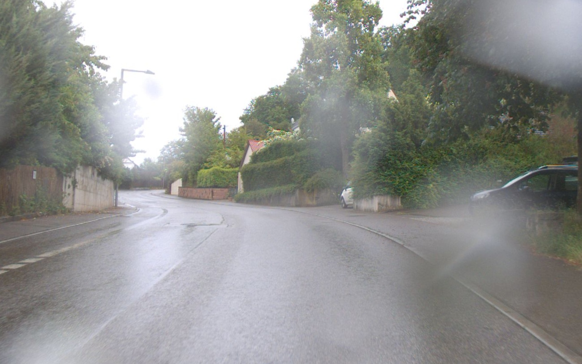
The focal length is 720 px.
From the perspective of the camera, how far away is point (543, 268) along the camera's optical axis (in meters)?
9.99

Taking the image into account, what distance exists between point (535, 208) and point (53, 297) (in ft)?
39.3

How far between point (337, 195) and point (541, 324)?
128ft

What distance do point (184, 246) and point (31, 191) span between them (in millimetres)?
8168

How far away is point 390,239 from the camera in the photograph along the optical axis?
14765 mm

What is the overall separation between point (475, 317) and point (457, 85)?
7.50 meters

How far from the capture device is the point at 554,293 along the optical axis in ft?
26.5

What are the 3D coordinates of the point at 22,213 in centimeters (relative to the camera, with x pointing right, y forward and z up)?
(-696, 1904, -76)

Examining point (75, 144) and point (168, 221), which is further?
point (75, 144)

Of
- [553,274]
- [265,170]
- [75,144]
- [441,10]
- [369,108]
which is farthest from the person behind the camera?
[265,170]

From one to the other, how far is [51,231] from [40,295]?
8879 mm

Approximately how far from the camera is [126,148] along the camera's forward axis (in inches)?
1549

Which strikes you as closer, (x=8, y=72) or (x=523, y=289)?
(x=523, y=289)

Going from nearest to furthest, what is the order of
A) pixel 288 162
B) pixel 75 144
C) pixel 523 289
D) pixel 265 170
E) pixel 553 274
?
pixel 523 289, pixel 553 274, pixel 75 144, pixel 288 162, pixel 265 170

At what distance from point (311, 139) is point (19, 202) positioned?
33167 mm

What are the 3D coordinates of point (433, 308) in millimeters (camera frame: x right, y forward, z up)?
(1494, 7560, -1253)

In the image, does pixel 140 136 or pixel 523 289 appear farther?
pixel 140 136

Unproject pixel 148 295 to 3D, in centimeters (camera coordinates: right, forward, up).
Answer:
(-161, 833, -122)

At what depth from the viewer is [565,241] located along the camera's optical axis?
37.9 ft

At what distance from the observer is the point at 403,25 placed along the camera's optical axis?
17.5m

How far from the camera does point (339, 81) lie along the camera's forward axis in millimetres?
45764

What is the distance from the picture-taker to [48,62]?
49.7ft

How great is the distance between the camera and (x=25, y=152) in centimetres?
1682
